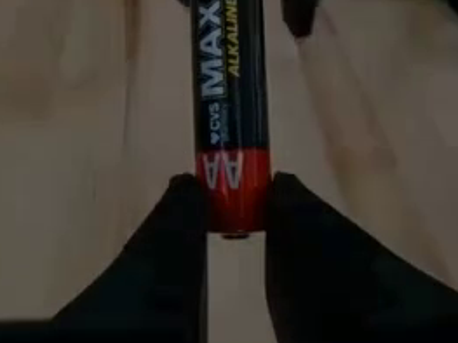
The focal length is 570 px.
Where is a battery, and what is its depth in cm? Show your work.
Position in the image: (227, 2)
Edges: (193, 104), (264, 101)
Apparent size = sqrt((264 - 193)**2 + (104 - 101)**2) = 71 px
Real size ~ 1.2 cm
Depth = focal length * real size / apparent size = 570 * 1.2 / 71 = 9.6 cm
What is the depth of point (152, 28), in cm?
45.0
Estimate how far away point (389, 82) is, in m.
0.459
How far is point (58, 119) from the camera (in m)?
0.350
